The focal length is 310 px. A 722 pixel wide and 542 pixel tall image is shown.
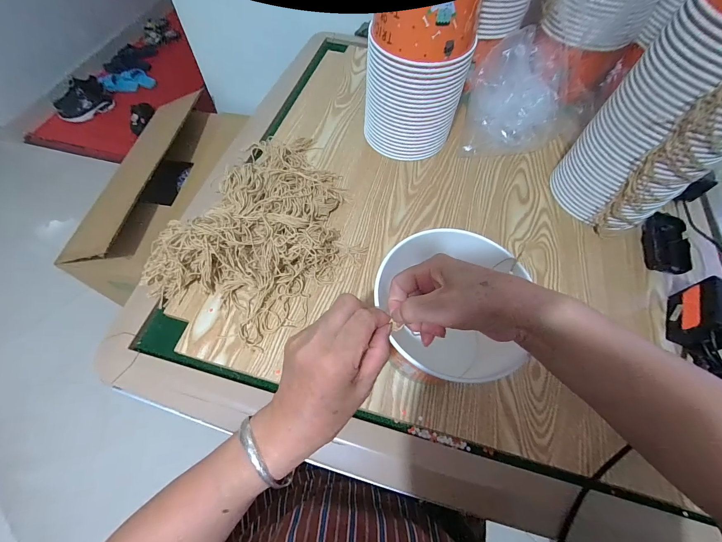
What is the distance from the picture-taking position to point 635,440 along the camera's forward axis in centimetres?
25.4

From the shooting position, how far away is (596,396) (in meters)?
0.248

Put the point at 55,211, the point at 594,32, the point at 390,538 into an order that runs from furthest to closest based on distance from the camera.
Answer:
the point at 55,211, the point at 594,32, the point at 390,538

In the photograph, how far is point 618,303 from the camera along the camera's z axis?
0.472m

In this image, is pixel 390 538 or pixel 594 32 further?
pixel 594 32

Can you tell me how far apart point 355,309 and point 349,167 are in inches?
15.43

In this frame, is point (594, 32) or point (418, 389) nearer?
point (418, 389)

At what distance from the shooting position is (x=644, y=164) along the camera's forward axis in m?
0.423

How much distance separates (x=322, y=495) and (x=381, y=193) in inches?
17.97

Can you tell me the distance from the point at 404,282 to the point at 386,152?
1.243 feet

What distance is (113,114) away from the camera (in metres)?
1.819

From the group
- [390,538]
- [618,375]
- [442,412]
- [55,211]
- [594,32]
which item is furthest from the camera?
[55,211]

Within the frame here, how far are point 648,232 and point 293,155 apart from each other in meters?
0.624

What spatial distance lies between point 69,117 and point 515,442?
2512mm

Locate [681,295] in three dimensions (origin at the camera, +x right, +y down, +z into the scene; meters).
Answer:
(0.472, 0.036, 0.457)

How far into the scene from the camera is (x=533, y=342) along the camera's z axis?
24.8 centimetres

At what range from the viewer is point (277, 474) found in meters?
0.240

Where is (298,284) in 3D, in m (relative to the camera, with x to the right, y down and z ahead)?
(-0.091, 0.019, 0.452)

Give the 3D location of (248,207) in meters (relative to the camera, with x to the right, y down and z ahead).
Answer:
(-0.168, -0.094, 0.462)

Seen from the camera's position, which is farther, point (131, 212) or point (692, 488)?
point (131, 212)

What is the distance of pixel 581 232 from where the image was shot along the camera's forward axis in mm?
534

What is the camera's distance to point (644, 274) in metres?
0.493

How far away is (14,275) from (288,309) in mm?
2252
